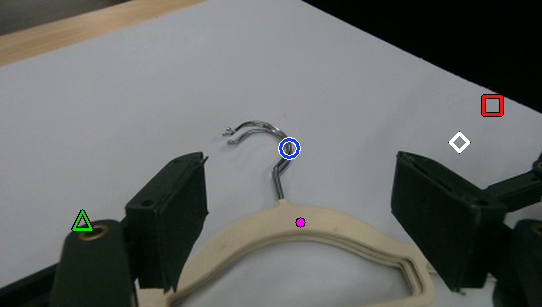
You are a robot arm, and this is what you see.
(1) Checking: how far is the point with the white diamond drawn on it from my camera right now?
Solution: Approx. 257 mm.
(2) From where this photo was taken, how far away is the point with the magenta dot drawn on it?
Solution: Approx. 183 mm.
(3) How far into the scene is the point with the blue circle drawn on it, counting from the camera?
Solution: Approx. 229 mm.
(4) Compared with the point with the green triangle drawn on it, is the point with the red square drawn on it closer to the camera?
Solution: No.
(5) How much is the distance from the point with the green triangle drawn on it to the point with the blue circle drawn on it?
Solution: Approx. 153 mm.
